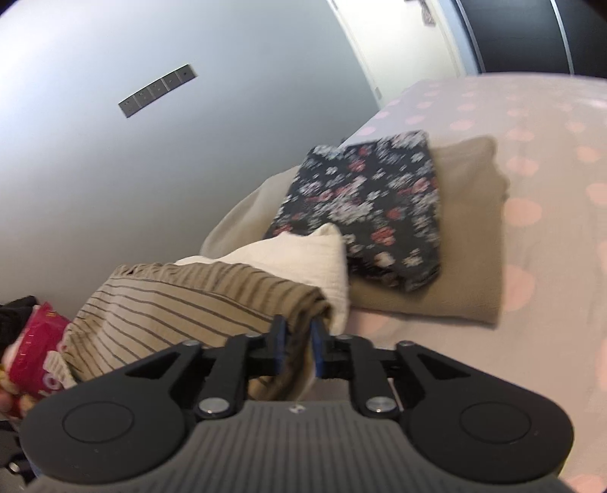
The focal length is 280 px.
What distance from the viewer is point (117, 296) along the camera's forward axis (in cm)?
27.6

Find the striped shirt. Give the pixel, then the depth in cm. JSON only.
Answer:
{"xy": [182, 299], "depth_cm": 20.0}

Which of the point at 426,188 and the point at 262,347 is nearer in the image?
the point at 262,347

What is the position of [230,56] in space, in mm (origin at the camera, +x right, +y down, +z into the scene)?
(-354, -1020, 1215)

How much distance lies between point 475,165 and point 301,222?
0.835 ft

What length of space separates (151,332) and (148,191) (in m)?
1.149

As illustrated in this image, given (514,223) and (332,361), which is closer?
(332,361)

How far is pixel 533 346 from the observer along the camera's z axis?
0.662 feet

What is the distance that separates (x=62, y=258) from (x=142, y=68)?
0.917m

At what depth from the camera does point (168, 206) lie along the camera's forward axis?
47.81 inches

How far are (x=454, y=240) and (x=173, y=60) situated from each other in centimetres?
140.2

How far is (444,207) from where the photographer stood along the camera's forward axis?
30.7 centimetres

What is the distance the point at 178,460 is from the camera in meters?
0.037

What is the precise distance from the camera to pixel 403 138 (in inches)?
15.89

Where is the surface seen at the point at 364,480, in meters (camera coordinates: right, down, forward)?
(0.011, 0.037, 0.034)

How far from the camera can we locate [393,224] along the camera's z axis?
31.3cm

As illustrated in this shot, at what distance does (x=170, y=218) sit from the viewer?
48.42 inches

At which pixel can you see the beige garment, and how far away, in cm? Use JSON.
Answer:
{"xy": [466, 242], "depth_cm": 26.7}
